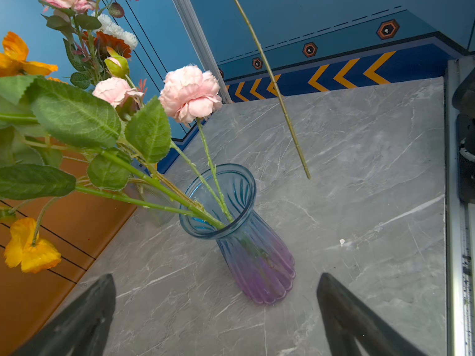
**Question:** How far ahead along the tool axis is the stem @ (307, 177) from the TCP?
[A] 272.8 cm
[B] 33.0 cm
[C] 66.7 cm
[D] 134.9 cm
**Answer:** B

**Question:** left or right to line up w/ the vase @ (258, 257)?
[A] left
[B] right
**Answer:** B

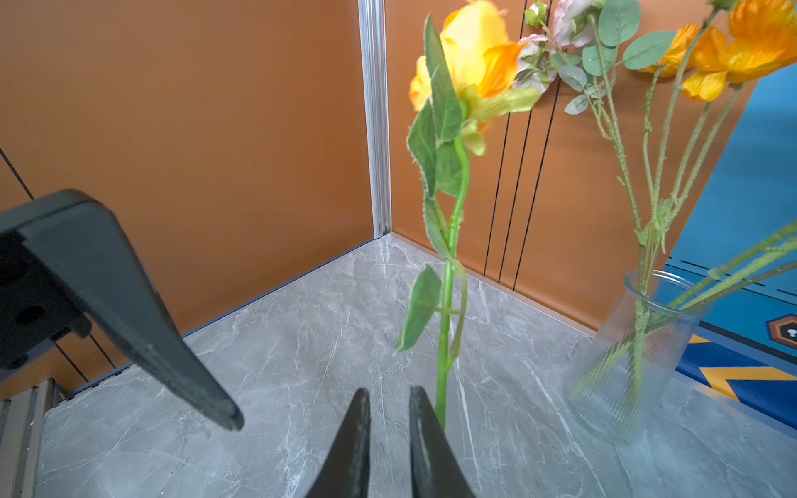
**Question:** How far ahead along the tool axis is the vase @ (624, 365) from the TCP?
[A] 7.6 cm
[B] 16.6 cm
**Answer:** B

**Question:** left or right to line up w/ the vase @ (624, 365)?
[A] left
[B] right
**Answer:** B

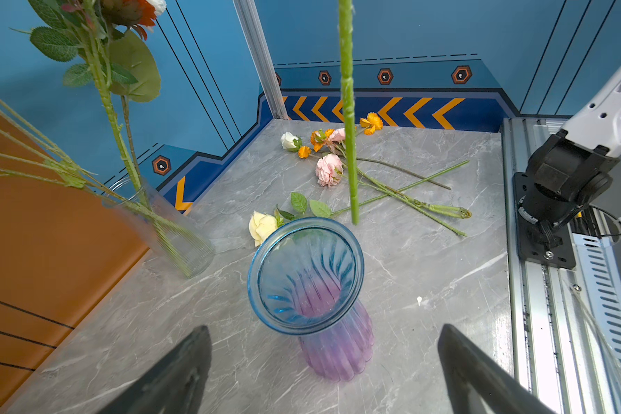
**Question:** How far ahead along the tool axis is the vase @ (307, 265) from the TCP?
[A] 8.8 cm
[B] 12.8 cm
[C] 27.0 cm
[D] 18.6 cm
**Answer:** B

**Question:** left or right to line up w/ the vase @ (307, 265)?
[A] left
[B] right
**Answer:** A

